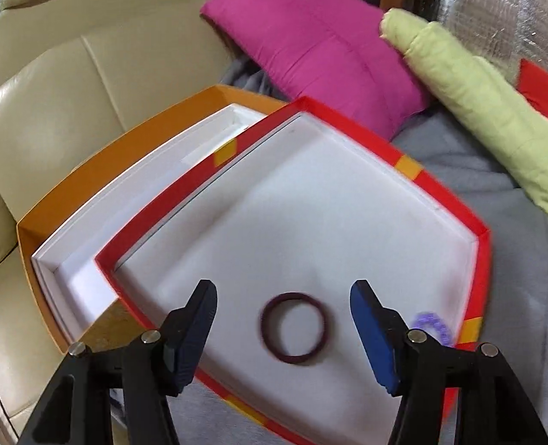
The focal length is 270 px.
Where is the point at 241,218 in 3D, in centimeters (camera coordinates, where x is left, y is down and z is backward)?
(2.6, -0.3, -21.1)

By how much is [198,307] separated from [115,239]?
0.352 ft

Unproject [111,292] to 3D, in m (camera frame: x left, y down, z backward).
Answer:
(0.166, 0.072, -0.228)

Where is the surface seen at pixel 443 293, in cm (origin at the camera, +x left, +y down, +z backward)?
(-15.4, 6.6, -20.0)

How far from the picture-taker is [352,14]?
1.100 feet

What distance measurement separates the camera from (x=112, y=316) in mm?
165

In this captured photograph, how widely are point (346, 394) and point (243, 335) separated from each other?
8.4 cm

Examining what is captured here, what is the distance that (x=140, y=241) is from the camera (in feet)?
0.606

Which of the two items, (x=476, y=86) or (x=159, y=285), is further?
(x=476, y=86)

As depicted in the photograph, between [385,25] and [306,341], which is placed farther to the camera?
[385,25]

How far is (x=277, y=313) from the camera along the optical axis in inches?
6.89

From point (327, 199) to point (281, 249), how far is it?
6.8 cm

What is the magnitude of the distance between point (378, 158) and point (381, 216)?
74mm

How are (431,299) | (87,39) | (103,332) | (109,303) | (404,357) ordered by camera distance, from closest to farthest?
(404,357) → (103,332) → (431,299) → (109,303) → (87,39)

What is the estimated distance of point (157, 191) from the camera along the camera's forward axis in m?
0.301

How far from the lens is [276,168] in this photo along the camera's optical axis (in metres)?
0.244

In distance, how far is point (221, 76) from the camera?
414 mm

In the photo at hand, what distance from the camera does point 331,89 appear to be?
0.314 meters

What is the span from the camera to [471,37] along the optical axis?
0.558 meters

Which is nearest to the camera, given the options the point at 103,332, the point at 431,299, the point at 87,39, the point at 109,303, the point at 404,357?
the point at 404,357

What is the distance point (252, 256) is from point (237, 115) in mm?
250

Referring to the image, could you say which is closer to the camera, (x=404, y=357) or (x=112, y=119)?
(x=404, y=357)

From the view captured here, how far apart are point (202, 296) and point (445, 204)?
267mm
